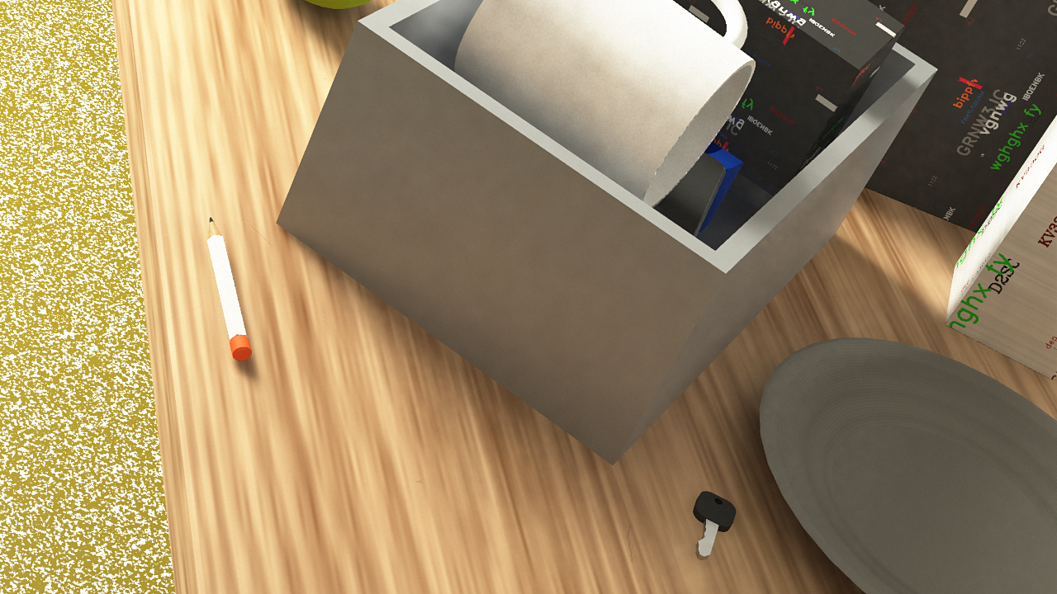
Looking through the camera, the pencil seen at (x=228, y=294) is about 88.0 centimeters away.
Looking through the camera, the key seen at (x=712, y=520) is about 89.9 centimeters away.
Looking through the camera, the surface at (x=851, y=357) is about 102.0 centimeters away.
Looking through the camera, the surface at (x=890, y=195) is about 120.3 centimeters away.
